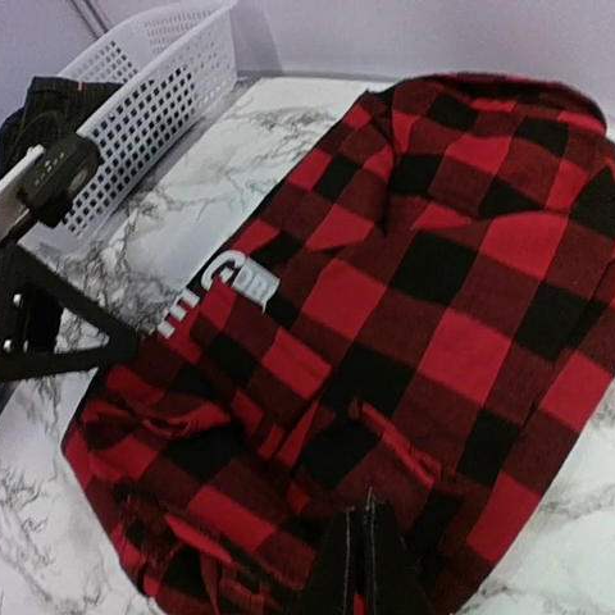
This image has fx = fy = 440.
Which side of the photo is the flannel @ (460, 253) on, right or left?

right

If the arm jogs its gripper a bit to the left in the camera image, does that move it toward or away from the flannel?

away from

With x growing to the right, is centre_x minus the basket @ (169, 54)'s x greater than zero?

yes

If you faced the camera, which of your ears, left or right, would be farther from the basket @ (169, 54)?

left

